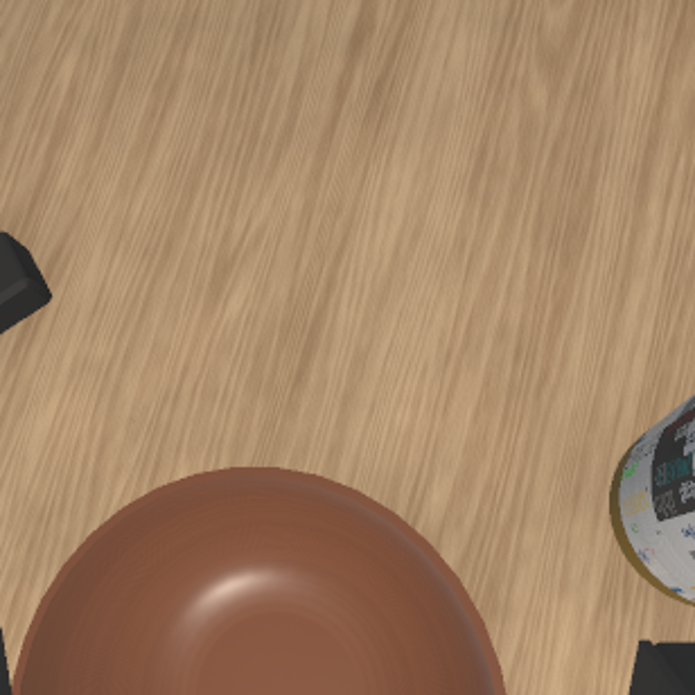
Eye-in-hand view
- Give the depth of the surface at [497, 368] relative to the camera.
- 25.2 centimetres
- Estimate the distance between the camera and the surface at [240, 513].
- 22.2 centimetres
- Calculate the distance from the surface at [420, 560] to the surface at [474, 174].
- 15.2 centimetres
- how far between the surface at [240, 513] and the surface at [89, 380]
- 9.4 centimetres
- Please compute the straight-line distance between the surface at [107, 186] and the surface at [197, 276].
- 6.2 centimetres
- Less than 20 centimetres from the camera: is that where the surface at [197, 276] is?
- no
